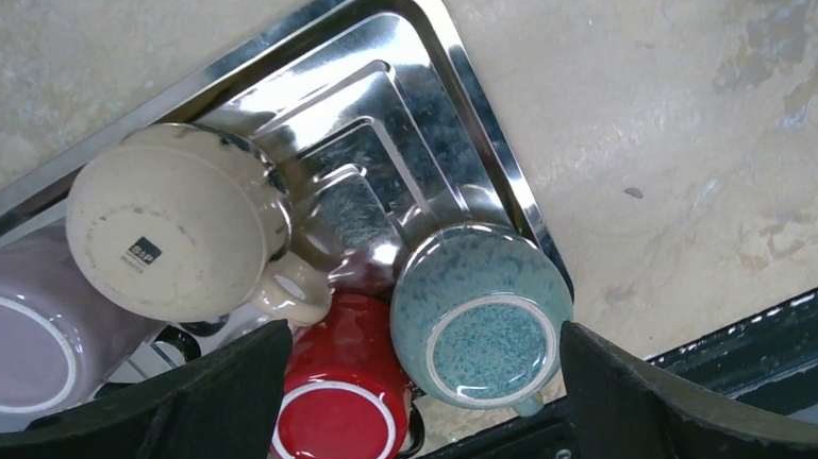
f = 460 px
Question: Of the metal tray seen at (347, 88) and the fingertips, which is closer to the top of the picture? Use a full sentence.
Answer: The metal tray seen at (347, 88) is nearer the top of the picture than the fingertips.

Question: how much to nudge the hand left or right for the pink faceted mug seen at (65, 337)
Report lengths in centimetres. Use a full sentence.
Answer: The lateral shift required before the jaws line up with the pink faceted mug seen at (65, 337) is 17.7 cm left.

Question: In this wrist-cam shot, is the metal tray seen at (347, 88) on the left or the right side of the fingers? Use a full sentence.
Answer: Horizontally, the metal tray seen at (347, 88) is offset from the gripper to the left.

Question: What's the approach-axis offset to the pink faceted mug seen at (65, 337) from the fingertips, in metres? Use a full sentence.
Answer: To be level with the pink faceted mug seen at (65, 337), the gripper must still advance 0.036 m.

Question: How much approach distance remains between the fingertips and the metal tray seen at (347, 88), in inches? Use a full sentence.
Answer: The along-axis distance from the fingertips to the metal tray seen at (347, 88) works out to 6.6 in.

